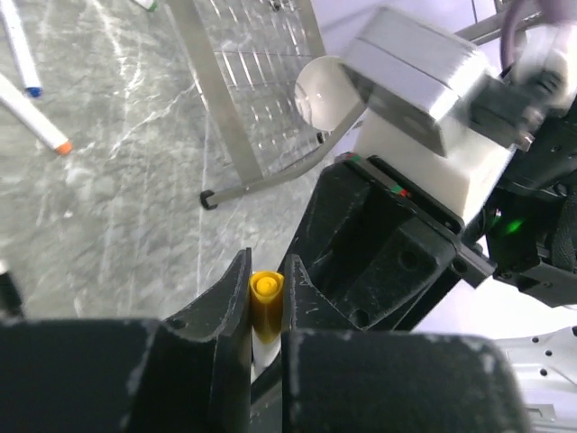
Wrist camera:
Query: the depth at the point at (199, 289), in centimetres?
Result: It's about 37.3 cm away.
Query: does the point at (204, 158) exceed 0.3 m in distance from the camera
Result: yes
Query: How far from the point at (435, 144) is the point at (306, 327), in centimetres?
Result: Roughly 7.9 cm.
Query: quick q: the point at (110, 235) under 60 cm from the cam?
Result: yes
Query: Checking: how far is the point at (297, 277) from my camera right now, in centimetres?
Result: 11.3 cm.
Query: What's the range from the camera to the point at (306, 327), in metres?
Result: About 0.075 m.
